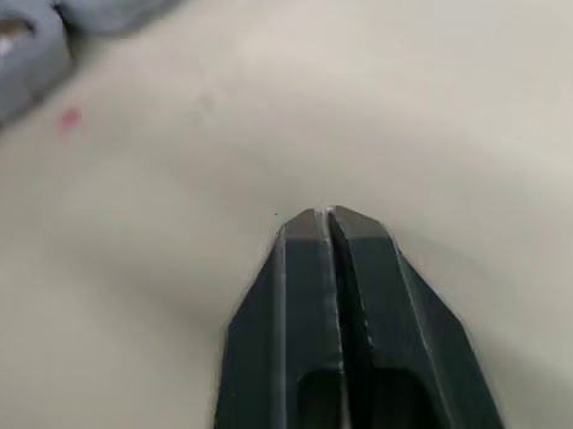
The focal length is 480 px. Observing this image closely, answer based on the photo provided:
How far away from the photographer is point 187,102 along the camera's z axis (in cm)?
17.2

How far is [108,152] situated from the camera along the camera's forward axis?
0.516ft

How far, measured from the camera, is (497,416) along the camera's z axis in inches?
2.29

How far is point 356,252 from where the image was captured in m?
0.072

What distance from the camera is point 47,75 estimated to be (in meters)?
0.163

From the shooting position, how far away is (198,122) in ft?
0.549

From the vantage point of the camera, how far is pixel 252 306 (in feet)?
0.217

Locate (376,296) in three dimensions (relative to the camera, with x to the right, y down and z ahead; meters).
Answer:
(0.012, 0.011, 0.066)

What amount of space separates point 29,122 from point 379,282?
14.3 cm

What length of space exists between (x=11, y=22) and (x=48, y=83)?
2.5 centimetres

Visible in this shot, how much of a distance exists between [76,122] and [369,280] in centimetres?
13.3

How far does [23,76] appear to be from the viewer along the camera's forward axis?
6.11 inches

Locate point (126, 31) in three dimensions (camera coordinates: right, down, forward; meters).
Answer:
(-0.064, -0.073, 0.188)

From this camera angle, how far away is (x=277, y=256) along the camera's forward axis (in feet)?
0.242

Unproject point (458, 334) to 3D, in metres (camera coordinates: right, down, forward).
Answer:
(0.023, 0.016, 0.064)

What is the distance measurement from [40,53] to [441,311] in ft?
0.505
